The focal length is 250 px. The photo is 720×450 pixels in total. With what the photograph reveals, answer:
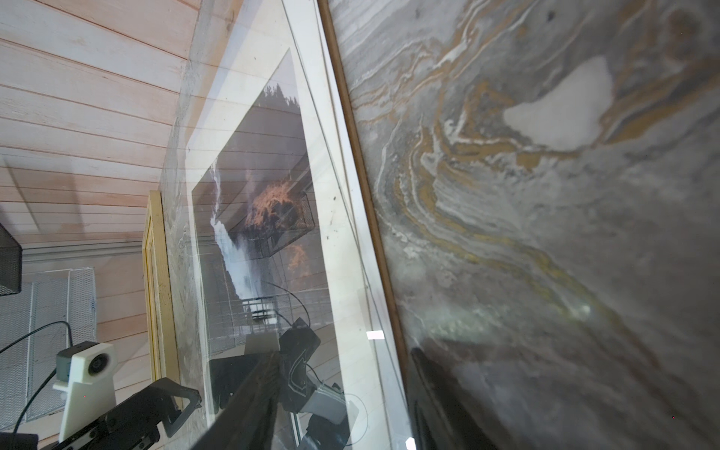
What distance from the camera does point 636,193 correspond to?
0.055m

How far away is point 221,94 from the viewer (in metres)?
0.239

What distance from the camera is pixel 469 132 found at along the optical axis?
0.080 meters

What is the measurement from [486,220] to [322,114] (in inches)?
3.52

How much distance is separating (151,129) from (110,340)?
2.298 ft

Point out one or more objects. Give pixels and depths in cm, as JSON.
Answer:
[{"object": "brown backing panel", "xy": [362, 156], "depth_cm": 11.3}]

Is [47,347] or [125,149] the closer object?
[125,149]

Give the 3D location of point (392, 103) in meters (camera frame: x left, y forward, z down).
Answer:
(-0.020, 0.101, -0.044)

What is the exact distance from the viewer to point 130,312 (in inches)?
32.35

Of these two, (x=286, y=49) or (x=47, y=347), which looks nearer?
(x=286, y=49)

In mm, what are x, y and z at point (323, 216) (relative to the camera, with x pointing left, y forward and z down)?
(10, 129, -2)

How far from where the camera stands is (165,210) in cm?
52.7

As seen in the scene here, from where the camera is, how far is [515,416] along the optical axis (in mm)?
73

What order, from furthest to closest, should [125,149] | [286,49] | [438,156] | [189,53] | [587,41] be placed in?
[125,149] → [189,53] → [286,49] → [438,156] → [587,41]

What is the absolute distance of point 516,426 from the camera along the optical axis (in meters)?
0.072

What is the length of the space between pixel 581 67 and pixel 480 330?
71mm

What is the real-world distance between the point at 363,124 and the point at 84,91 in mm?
471

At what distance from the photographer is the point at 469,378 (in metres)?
0.082
